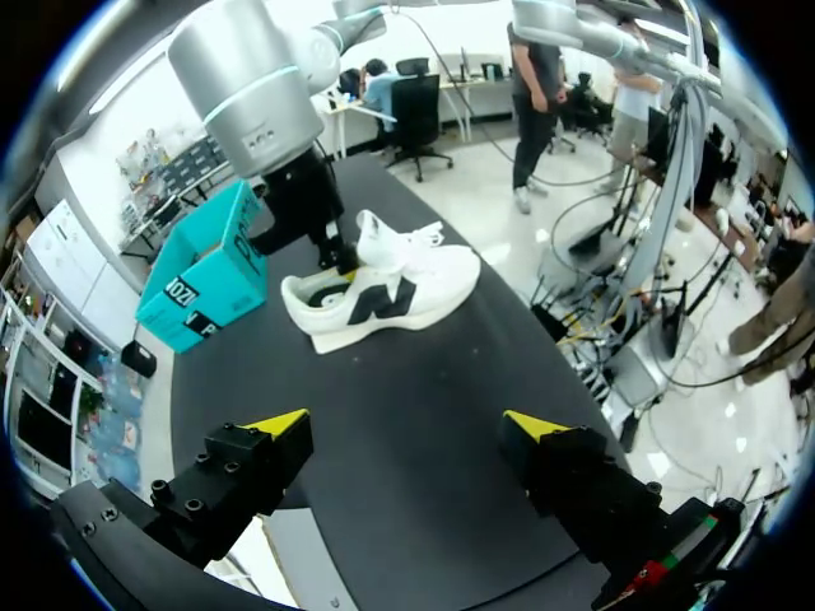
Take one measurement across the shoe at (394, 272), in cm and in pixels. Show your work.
Actual size ≈ 25.2 cm
Edge pixels: (313, 343), (440, 233)
Size in the image = √((440 - 313)² + (343 - 233)²) = 168 px
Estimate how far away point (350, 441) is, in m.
0.314
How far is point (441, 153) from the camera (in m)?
2.491
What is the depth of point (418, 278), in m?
0.366
